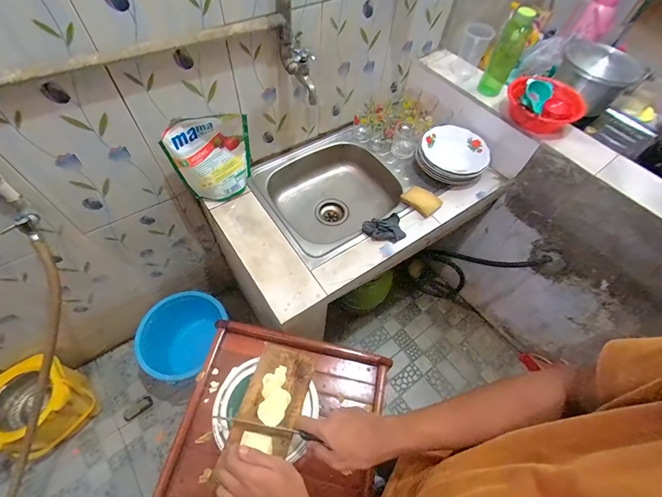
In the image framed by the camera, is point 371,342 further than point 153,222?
Yes

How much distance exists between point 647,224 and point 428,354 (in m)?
0.87

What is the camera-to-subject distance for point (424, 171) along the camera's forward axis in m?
1.03

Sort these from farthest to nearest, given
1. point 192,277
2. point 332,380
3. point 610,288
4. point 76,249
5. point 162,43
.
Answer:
1. point 192,277
2. point 610,288
3. point 76,249
4. point 332,380
5. point 162,43

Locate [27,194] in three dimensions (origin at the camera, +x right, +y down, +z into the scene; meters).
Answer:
(-0.652, -0.116, 0.697)

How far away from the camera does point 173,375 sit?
1.05 meters

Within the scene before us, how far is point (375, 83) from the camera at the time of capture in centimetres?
103.8

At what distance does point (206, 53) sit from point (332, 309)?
3.344ft

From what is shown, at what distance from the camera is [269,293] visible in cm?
79.1

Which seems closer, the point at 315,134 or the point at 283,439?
the point at 283,439

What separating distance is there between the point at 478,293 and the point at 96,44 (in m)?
1.44

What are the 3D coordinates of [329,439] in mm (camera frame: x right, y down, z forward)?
(-2, 263, 447)

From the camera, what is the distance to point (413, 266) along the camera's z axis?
5.051ft

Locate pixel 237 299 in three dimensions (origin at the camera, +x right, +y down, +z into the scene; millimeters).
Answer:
(-381, 210, 1325)

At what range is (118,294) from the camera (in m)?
1.09

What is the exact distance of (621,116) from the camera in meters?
1.39

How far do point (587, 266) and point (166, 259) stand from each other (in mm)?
1352

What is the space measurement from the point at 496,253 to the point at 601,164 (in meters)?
0.41

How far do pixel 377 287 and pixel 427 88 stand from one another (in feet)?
2.78

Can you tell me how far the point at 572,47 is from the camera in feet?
4.90

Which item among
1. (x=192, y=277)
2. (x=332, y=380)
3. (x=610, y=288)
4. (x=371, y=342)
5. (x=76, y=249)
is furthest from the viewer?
(x=371, y=342)

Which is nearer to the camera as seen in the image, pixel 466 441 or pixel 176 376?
pixel 466 441

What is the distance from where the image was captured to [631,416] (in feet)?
0.80
